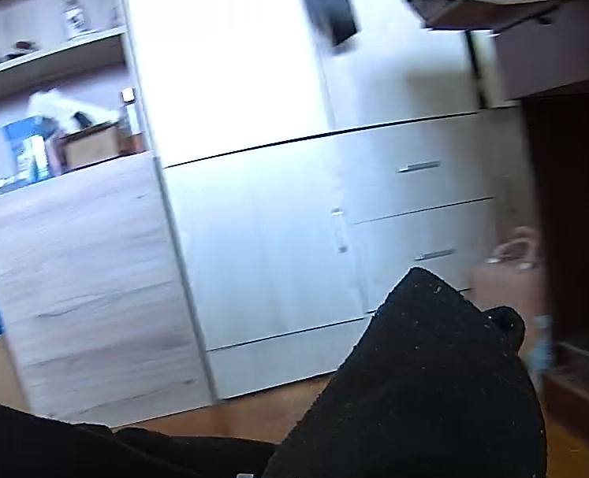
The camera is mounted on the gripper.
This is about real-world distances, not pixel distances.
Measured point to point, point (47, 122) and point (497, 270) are 115 centimeters apart.
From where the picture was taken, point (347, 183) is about 142 centimeters away.
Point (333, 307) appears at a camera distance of 144 centimeters.
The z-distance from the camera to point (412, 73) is 141 centimeters.
